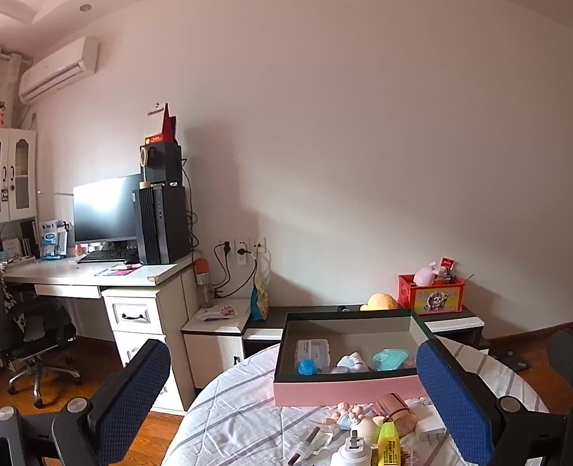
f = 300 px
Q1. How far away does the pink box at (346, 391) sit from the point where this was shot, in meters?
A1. ~0.385 meters

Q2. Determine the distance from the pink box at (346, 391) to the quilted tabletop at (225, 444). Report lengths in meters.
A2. ~0.190 meters

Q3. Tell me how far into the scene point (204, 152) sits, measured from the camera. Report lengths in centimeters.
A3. ~158.2 centimeters

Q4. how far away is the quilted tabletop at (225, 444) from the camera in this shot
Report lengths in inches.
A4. ~12.2 inches

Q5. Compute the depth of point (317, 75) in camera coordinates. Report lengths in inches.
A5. ~58.9 inches

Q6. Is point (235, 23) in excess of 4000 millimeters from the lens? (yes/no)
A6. no

